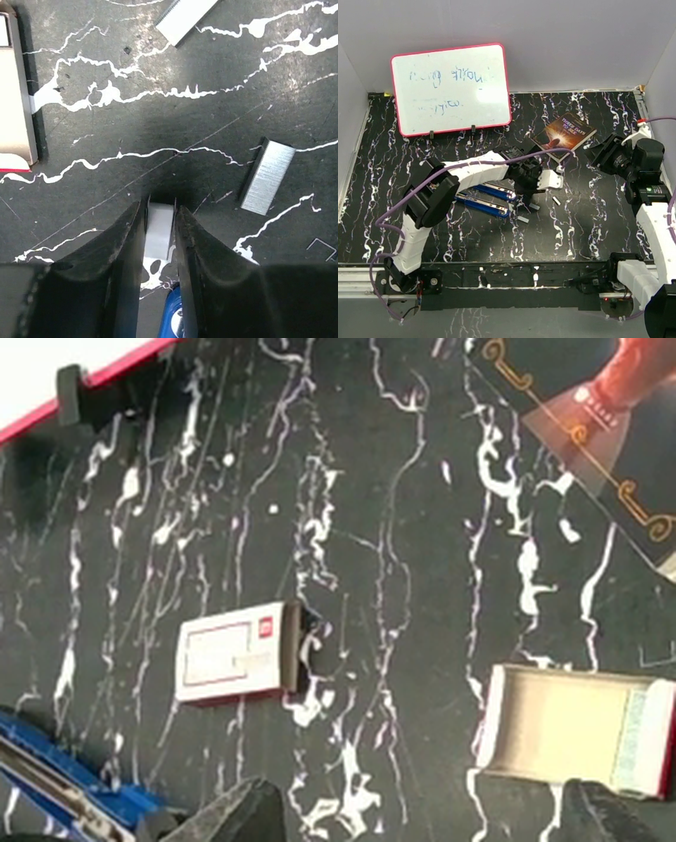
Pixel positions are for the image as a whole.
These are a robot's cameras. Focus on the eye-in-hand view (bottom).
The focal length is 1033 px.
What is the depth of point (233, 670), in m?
0.46
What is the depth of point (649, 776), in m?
0.34
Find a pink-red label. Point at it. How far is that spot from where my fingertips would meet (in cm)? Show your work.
Where the fingertips would meet: at (415, 801), depth ≈ 14.9 cm
Pink-red label: at (240, 656), depth ≈ 46.2 cm
Ahead = object depth - fingertip depth = 46.2 - 14.9 = 31.3 cm
Right of the fingertips ≈ -9.4 cm
Down from the fingertips ≈ -2.8 cm
Total distance = √(ahead² + right² + down²) = √(31.3² + (-9.4)² + (-2.8)²) = 32.8 cm
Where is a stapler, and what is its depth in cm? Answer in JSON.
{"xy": [55, 774], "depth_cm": 51.4}
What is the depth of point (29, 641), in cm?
59.3
